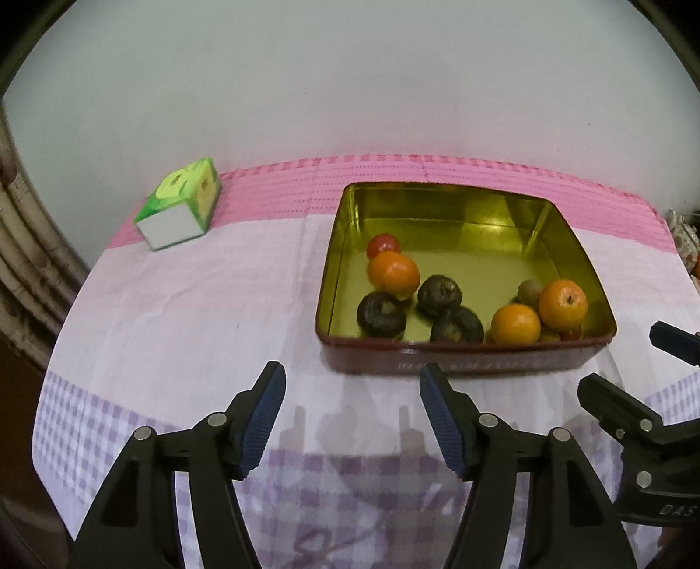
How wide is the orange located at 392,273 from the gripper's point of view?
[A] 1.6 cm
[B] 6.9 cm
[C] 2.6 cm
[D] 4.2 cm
D
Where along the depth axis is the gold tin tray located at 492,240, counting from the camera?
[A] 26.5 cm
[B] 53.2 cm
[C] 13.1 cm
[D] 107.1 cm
A
